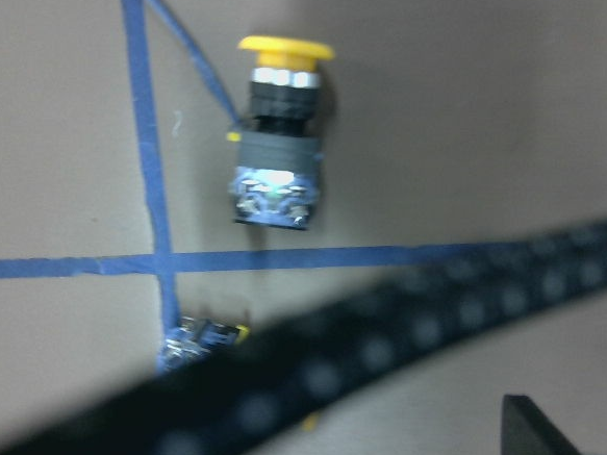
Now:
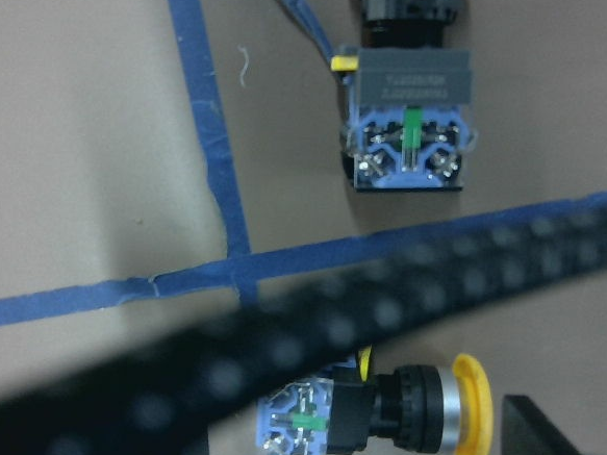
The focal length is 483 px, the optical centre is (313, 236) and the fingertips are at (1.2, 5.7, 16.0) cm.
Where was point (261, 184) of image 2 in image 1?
[182, 206]
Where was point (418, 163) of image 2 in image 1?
[277, 209]
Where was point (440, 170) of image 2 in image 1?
[292, 215]
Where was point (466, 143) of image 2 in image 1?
[312, 198]
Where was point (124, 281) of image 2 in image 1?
[79, 259]
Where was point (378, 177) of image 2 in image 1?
[251, 214]
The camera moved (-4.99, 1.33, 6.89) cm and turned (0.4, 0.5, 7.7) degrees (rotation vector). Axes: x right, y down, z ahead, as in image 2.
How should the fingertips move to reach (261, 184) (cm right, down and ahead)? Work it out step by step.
Match in image 1: (182, 206)
Lens distortion: small
Without the rotation = (182, 206) rotated by (-0.4, -0.5, -7.7) degrees = (175, 227)
Disparity in x = 175 - 261 = -86 px
Pixels from centre = 175 - 313 = -138 px
Depth = (focal length * move right - pixels from centre * move ahead) / disparity = (483 * (-4.99) - (-138) * 6.89) / (-86) = (-2410.17 - (-950.82)) / (-86) = -1459.35 / (-86) = 17.0 cm
Right of the camera = (x - centre x) * depth / focal length = (261 - 313) * 17.0 / 483 = -1.8 cm
Down from the camera = (y - centre y) * depth / focal length = (184 - 236) * 17.0 / 483 = -1.8 cm
From the fingertips = (right, down, depth) - fingertips = (-1.8, -1.8, 17.0) - (1.2, 5.7, 16.0) = (-3.0, -7.5, 1.0) cm
Between the fingers? no
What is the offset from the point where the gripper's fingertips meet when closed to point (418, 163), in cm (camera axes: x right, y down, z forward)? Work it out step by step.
Match in image 1: (277, 209)
Lens distortion: small
Without the rotation = (277, 209) rotated by (-0.4, -0.5, -7.7) degrees = (270, 218)
Disparity in x = 270 - 418 = -148 px
Pixels from centre = 270 - 313 = -43 px
Depth = (focal length * move right - pixels from centre * move ahead) / disparity = (483 * (-4.99) - (-43) * 6.89) / (-148) = (-2410.17 - (-296.27)) / (-148) = -2113.9 / (-148) = 14.3 cm
Right of the camera = (x - centre x) * depth / focal length = (418 - 313) * 14.3 / 483 = 3.1 cm
Down from the camera = (y - centre y) * depth / focal length = (163 - 236) * 14.3 / 483 = -2.2 cm
From the fingertips = (right, down, depth) - fingertips = (3.1, -2.2, 14.3) - (1.2, 5.7, 16.0) = (1.9, -7.9, -1.7) cm
Between the fingers? no
